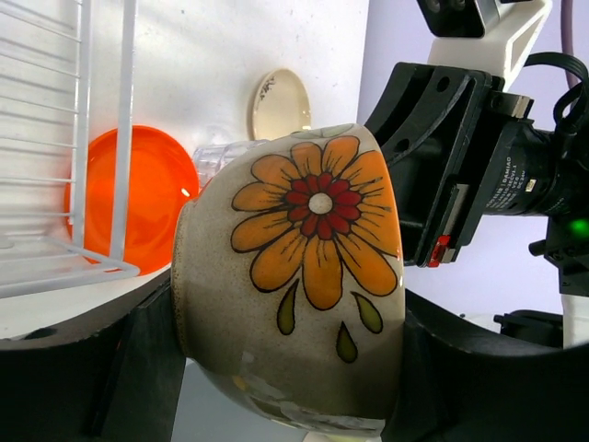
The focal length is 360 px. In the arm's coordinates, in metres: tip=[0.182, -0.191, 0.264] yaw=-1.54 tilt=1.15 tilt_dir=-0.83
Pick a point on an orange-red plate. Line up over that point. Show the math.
Orange-red plate: pixel (162, 179)
Going straight down, the gripper lands at: (6, 202)
Offset right in the image ≈ 0.141 m
Offset up in the image ≈ 0.004 m
Image right, in the arm's axes = (cos(yaw), sin(yaw)) = (cos(-1.54), sin(-1.54)) = (0.031, -1.000)
Image up, in the arm's axes = (-sin(yaw), cos(yaw)) = (1.000, 0.031)
Move = offset right * image right + offset up * image up = 0.141 * (0.031, -1.000) + 0.004 * (1.000, 0.031) = (0.008, -0.141) m
New position = tip + move = (0.182, -0.191) + (0.008, -0.141) = (0.190, -0.332) m
Distance to move = sqrt(0.008^2 + (-0.141)^2) = 0.141 m
Lined up before the move (within 0.02 m)? 0.141 >= 0.02, so no
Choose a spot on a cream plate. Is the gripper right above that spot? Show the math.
Cream plate: pixel (281, 110)
Going straight down, the gripper lands at: (6, 202)
Offset right in the image ≈ 0.368 m
Offset up in the image ≈ 0.087 m
Image right, in the arm's axes = (cos(yaw), sin(yaw)) = (cos(-1.54), sin(-1.54)) = (0.031, -1.000)
Image up, in the arm's axes = (-sin(yaw), cos(yaw)) = (1.000, 0.031)
Move = offset right * image right + offset up * image up = 0.368 * (0.031, -1.000) + 0.087 * (1.000, 0.031) = (0.098, -0.365) m
New position = tip + move = (0.182, -0.191) + (0.098, -0.365) = (0.280, -0.556) m
Distance to move = sqrt(0.098^2 + (-0.365)^2) = 0.378 m
Lined up (within 0.02 m)? 0.378 >= 0.02, so no
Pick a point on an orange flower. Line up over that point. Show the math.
Orange flower: pixel (324, 220)
Going straight down, the gripper lands at: (6, 202)
Offset right in the image ≈ -0.033 m, after correcting for the viewing angle (in raw pixels, the point is right of the landing spot)
Offset up in the image ≈ 0.031 m, after correcting for the viewing angle (in raw pixels, the point is below the landing spot)
Image right, in the arm's axes = (cos(yaw), sin(yaw)) = (cos(-1.54), sin(-1.54)) = (0.031, -1.000)
Image up, in the arm's axes = (-sin(yaw), cos(yaw)) = (1.000, 0.031)
Move = offset right * image right + offset up * image up = -0.033 * (0.031, -1.000) + 0.031 * (1.000, 0.031) = (0.030, 0.034) m
New position = tip + move = (0.182, -0.191) + (0.030, 0.034) = (0.212, -0.157) m
Distance to move = sqrt(0.030^2 + 0.034^2) = 0.045 m
Lined up before the move (within 0.02 m)? 0.045 >= 0.02, so no
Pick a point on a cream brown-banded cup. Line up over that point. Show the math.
Cream brown-banded cup: pixel (289, 292)
Going straight down, the gripper lands at: (6, 202)
Offset right in the image ≈ -0.046 m, after correcting for the viewing angle (in raw pixels, the point is right of the landing spot)
Offset up in the image ≈ 0.014 m, after correcting for the viewing angle (in raw pixels, the point is below the landing spot)
Image right, in the arm's axes = (cos(yaw), sin(yaw)) = (cos(-1.54), sin(-1.54)) = (0.031, -1.000)
Image up, in the arm's axes = (-sin(yaw), cos(yaw)) = (1.000, 0.031)
Move = offset right * image right + offset up * image up = -0.046 * (0.031, -1.000) + 0.014 * (1.000, 0.031) = (0.013, 0.046) m
New position = tip + move = (0.182, -0.191) + (0.013, 0.046) = (0.195, -0.145) m
Distance to move = sqrt(0.013^2 + 0.046^2) = 0.048 m
Lined up before the move (within 0.02 m)? 0.048 >= 0.02, so no
